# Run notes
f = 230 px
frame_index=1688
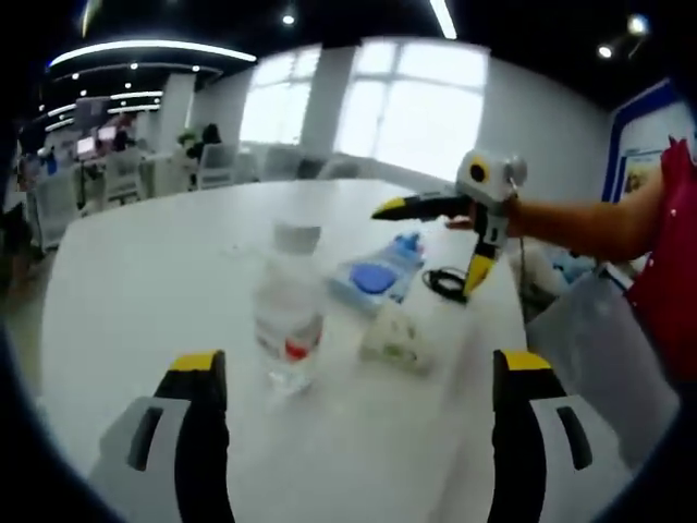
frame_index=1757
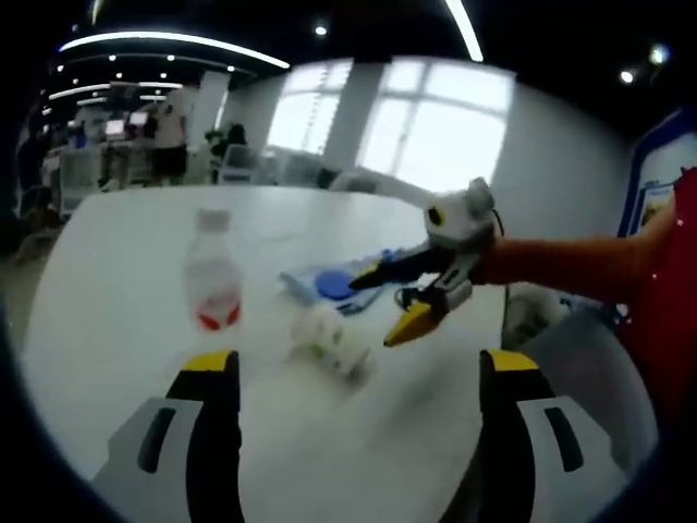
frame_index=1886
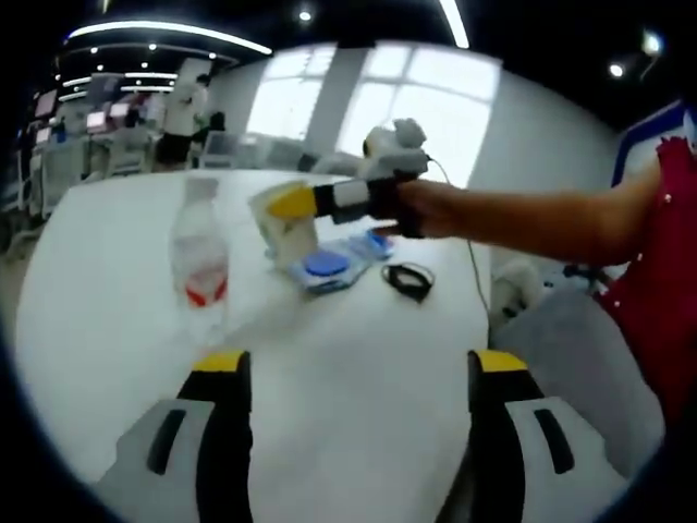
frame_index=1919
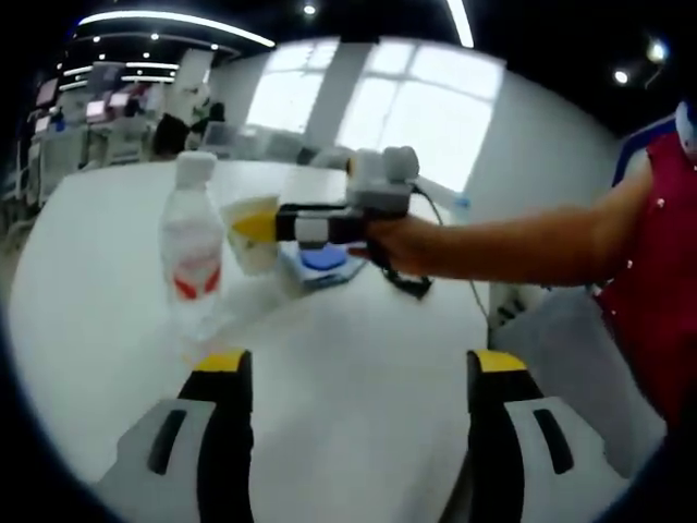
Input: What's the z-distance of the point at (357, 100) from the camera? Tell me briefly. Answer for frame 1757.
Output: Around 2.84 m.
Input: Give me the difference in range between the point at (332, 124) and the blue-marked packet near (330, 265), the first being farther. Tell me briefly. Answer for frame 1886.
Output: by 2.45 m
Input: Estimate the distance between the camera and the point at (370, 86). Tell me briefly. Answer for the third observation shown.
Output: The point at (370, 86) sits about 2.47 m away.
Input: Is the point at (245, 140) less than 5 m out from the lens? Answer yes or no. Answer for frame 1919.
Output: yes
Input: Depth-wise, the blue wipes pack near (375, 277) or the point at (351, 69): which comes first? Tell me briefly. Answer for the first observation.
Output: Closer: the blue wipes pack near (375, 277)
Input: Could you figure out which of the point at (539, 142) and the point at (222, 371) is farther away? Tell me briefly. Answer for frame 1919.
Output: The point at (539, 142) lies farther out.
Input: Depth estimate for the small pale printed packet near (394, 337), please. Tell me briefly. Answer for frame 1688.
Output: 0.25 m from the camera.
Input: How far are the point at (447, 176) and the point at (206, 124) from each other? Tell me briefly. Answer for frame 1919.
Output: Just about 2.75 m.
